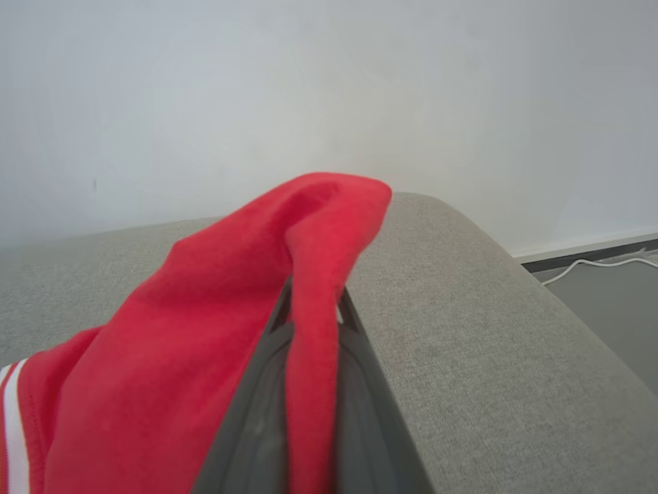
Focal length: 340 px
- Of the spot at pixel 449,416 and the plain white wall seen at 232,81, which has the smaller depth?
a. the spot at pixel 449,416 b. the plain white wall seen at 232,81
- a
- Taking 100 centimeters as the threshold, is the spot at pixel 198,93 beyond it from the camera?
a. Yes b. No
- b
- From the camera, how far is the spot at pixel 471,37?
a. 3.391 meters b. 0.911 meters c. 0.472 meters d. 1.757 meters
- c
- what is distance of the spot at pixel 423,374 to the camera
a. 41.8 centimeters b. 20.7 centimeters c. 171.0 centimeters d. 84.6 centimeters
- b
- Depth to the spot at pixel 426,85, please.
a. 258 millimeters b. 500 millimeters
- b
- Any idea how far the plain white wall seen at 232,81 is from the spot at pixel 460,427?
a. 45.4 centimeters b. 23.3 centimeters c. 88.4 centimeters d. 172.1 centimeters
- a
